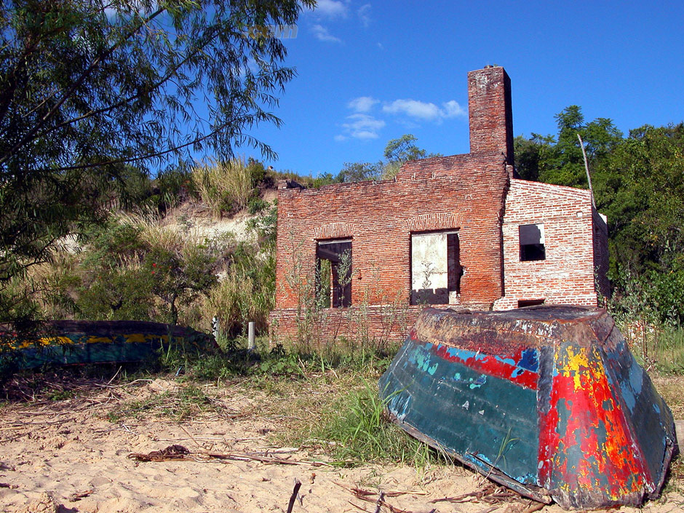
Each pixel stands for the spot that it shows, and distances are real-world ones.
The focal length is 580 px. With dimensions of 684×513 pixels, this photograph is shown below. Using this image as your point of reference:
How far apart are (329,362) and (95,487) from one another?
4280 millimetres

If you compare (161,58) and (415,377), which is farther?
(161,58)

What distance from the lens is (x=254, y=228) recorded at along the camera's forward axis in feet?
85.3

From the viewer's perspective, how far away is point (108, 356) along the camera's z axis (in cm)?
724

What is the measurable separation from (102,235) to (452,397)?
21146 mm

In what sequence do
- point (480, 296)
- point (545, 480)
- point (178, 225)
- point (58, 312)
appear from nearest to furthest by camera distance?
point (545, 480), point (58, 312), point (480, 296), point (178, 225)

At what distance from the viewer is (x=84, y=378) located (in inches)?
266

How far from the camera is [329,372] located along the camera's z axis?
7.08m

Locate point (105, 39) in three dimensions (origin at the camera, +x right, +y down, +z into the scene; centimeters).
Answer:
(-269, -246, 661)

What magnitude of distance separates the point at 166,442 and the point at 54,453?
31.3 inches

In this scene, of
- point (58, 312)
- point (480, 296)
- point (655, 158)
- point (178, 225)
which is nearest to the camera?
point (58, 312)

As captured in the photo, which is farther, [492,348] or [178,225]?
[178,225]

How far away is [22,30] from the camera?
6.11 meters

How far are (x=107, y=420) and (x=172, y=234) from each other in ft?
65.6

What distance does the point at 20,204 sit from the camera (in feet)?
20.3

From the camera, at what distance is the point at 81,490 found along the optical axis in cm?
331

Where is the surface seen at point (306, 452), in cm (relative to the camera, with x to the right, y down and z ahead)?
(-26, 146, 432)

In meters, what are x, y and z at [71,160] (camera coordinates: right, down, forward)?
(-3.26, -1.16, 7.01)

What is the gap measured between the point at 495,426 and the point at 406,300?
12.4m

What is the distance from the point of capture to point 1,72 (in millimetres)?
6262

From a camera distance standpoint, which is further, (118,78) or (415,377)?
(118,78)

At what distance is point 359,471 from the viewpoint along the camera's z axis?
387 cm

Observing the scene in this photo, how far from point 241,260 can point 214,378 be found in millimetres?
16446
